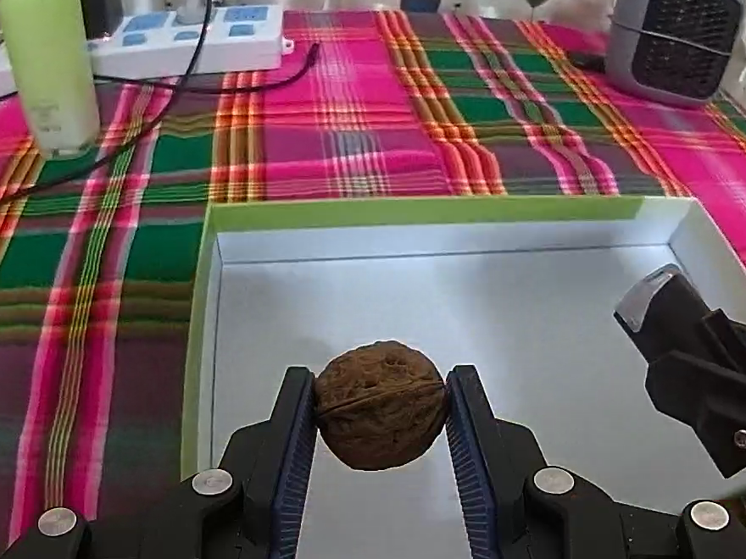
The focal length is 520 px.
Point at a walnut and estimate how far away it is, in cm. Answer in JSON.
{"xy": [381, 393], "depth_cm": 10.5}
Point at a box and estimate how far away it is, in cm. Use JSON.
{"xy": [504, 286], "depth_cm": 23.0}
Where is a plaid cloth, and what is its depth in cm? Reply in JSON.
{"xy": [24, 385], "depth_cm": 17.3}
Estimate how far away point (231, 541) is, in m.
0.07
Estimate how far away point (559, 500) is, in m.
0.07
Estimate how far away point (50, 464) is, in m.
0.15
